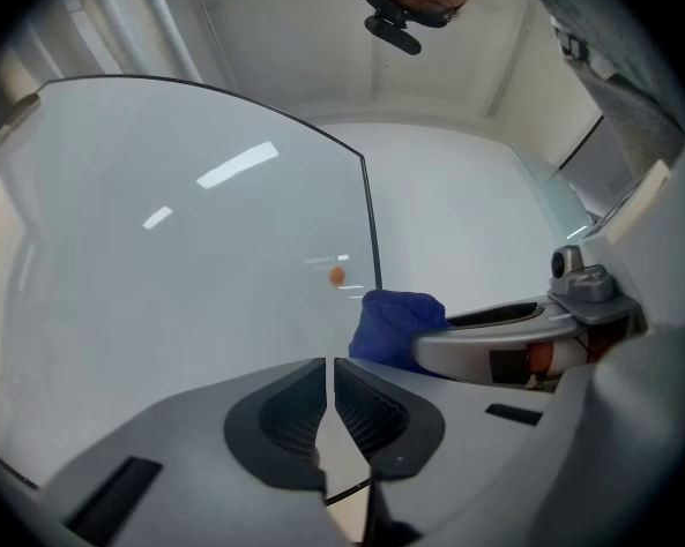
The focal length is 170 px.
Q: closer one? pixel (x=284, y=148) / pixel (x=394, y=226)
Reply in plain English.
A: Pretty sure it's pixel (x=284, y=148).
Q: Tell me the distance between the camera and pixel (x=359, y=388). Reply in plain English.
A: Its depth is about 3.2 in.
Q: Measure how far pixel (x=306, y=308) and pixel (x=377, y=211) are from each other. Reply in plain English.
A: The distance is about 25.4 in.
